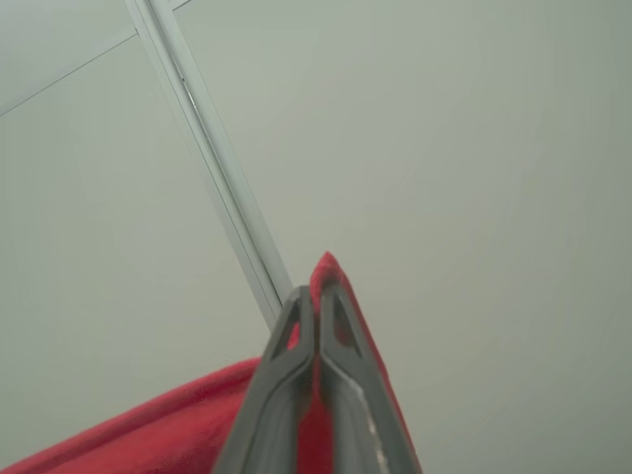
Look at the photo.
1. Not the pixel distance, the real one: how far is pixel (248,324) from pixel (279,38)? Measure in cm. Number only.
47.7
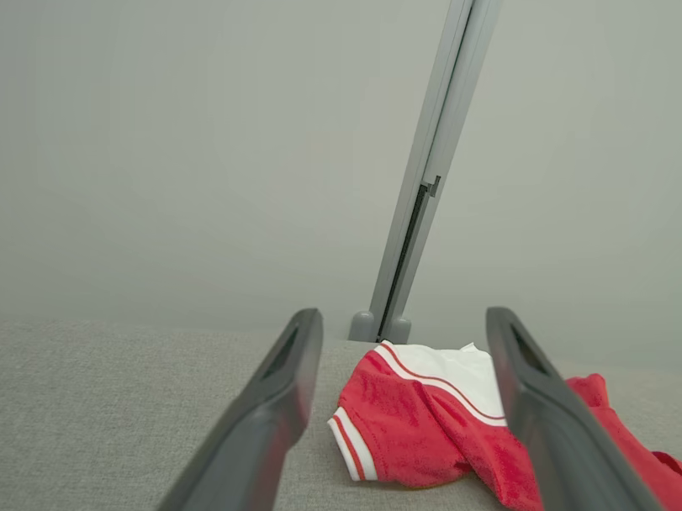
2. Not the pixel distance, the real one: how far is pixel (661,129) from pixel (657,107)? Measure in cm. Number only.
3.9
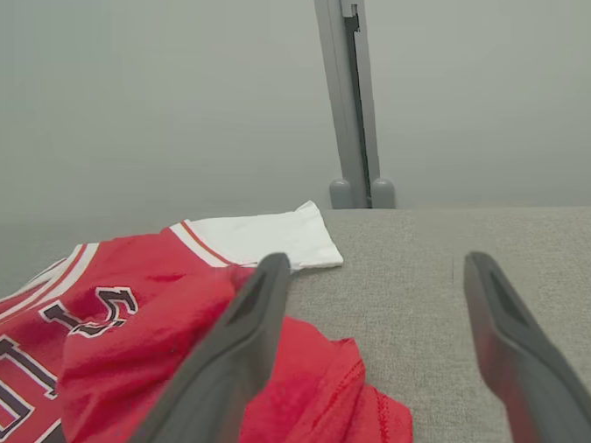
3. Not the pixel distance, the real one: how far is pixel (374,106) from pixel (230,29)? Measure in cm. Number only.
22.9
